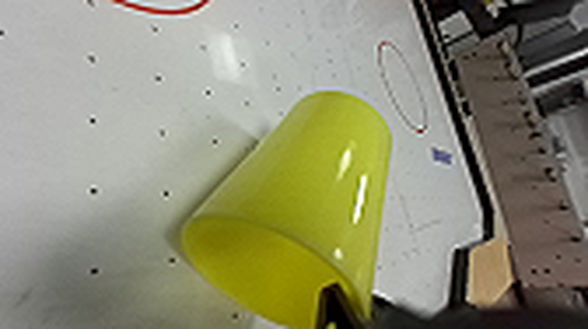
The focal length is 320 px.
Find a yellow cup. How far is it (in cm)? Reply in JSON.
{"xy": [295, 218], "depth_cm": 11.0}
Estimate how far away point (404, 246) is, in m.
0.27
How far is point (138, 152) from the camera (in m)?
0.12
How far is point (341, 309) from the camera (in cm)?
11.3
